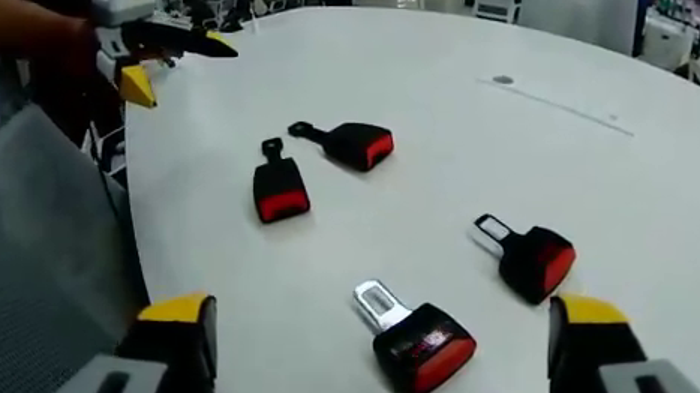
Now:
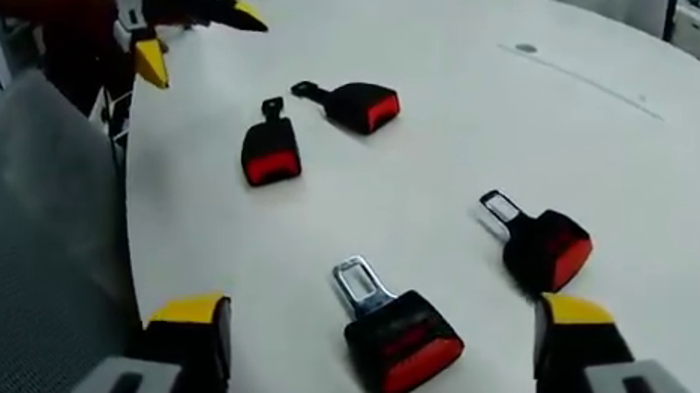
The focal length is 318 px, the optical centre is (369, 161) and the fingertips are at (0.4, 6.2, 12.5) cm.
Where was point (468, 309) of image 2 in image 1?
[474, 315]
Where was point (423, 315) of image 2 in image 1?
[439, 322]
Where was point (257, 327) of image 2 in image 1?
[286, 348]
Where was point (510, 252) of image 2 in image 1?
[505, 266]
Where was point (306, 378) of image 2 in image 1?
[337, 388]
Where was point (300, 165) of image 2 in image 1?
[309, 202]
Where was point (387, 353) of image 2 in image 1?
[412, 357]
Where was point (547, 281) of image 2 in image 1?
[539, 288]
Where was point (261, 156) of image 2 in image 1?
[272, 195]
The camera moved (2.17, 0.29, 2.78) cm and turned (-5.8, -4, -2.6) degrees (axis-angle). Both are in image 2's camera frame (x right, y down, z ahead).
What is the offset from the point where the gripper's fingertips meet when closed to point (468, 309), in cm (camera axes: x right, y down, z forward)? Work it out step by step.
In image 1: (474, 315)
Lens distortion: too large to triangulate
Depth by eye ≈ 16.6 cm
Right of the camera ≈ 5.8 cm
Down from the camera ≈ 8.8 cm
From the fingertips = (right, down, depth) - fingertips = (5.8, 8.8, 16.6) - (0.4, 6.2, 12.5) = (5.4, 2.6, 4.1) cm
Between the fingers? no
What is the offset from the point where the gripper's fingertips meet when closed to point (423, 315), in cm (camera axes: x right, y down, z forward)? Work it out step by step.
In image 1: (439, 322)
Lens distortion: too large to triangulate
Depth by eye ≈ 14.0 cm
Right of the camera ≈ 2.6 cm
Down from the camera ≈ 7.5 cm
From the fingertips = (right, down, depth) - fingertips = (2.6, 7.5, 14.0) - (0.4, 6.2, 12.5) = (2.2, 1.3, 1.5) cm
Between the fingers? maybe
